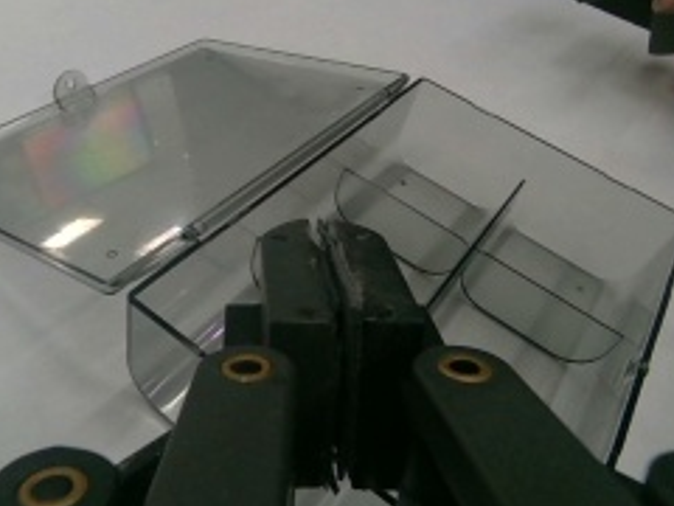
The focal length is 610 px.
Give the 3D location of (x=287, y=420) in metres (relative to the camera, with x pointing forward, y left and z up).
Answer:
(0.066, 0.005, -0.018)

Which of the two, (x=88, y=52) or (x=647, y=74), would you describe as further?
(x=647, y=74)

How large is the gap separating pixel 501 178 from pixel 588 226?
0.136 ft

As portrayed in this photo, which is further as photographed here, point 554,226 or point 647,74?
point 647,74

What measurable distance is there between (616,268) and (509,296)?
0.170 feet

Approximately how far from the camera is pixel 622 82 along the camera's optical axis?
44.9 centimetres

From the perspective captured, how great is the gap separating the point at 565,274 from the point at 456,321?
0.07 metres

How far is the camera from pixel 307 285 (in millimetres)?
92

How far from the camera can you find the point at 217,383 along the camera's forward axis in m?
0.07

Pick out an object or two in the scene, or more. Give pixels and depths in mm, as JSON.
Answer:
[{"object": "box", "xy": [560, 161], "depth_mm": 267}]

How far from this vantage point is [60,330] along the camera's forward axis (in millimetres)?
191

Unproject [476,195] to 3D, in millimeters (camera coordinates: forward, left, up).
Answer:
(301, -64, 27)

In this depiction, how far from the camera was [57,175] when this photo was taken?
24.0 cm

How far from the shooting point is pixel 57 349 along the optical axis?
0.19 meters

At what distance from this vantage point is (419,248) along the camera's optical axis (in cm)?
26.8

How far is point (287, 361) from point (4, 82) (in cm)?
26.5

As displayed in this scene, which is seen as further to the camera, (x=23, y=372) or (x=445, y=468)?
(x=23, y=372)

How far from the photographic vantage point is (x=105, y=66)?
11.95 inches
